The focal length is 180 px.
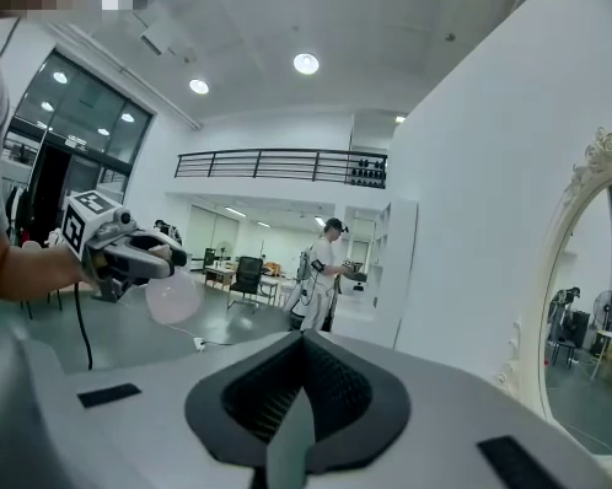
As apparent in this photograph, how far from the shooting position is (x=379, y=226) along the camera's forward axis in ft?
6.867

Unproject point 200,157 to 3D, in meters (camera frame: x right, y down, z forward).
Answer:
(-3.090, -2.554, 4.801)

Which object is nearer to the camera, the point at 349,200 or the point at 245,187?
the point at 349,200

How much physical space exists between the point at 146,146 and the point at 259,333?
5488 mm

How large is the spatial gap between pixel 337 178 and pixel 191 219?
509.3cm

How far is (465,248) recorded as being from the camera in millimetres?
722

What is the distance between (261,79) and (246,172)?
2486 mm

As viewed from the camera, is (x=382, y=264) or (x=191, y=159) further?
(x=191, y=159)

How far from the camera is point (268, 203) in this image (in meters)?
4.576

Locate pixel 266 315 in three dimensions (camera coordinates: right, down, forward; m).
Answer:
(-0.719, 1.273, 3.205)

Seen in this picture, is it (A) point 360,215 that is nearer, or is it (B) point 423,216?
(B) point 423,216

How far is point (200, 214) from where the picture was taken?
626.5 centimetres

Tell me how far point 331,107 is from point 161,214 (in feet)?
18.449

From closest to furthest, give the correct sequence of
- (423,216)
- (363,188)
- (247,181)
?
1. (423,216)
2. (363,188)
3. (247,181)

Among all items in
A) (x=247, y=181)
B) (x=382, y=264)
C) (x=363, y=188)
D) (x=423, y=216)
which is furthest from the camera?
(x=247, y=181)

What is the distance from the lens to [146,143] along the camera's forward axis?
12.304 ft

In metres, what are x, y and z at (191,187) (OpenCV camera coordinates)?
(-3.279, -1.635, 4.737)

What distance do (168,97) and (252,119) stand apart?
2550 millimetres

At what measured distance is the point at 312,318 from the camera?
2658 millimetres

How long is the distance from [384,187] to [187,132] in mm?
6112

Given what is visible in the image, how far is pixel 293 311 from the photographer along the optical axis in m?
2.909

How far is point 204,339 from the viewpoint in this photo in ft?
6.398

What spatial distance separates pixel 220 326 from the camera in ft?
7.965
